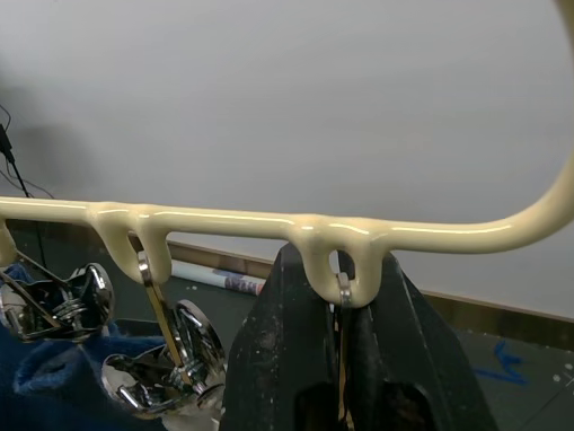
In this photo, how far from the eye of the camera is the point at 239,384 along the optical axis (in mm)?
63

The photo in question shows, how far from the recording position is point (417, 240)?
0.227 ft

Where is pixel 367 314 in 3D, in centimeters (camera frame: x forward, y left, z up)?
(7.1, -1.3, -1.6)

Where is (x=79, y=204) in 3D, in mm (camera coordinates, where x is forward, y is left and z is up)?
(92, 43, 2)

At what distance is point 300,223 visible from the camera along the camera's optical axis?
73mm

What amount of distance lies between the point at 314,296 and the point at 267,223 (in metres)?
0.01

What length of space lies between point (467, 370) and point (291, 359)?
0.03 m

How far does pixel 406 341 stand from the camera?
0.215 feet

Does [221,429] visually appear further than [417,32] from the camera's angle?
No

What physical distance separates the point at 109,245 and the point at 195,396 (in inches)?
1.75

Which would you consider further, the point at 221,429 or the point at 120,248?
the point at 120,248

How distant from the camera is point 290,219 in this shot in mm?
74

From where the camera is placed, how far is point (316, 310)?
0.07 metres

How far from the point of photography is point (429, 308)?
72 millimetres

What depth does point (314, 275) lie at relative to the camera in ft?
0.24

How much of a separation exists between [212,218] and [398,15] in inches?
29.04

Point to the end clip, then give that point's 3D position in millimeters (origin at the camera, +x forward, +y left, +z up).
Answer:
[343, 292], at (74, -9, -13)
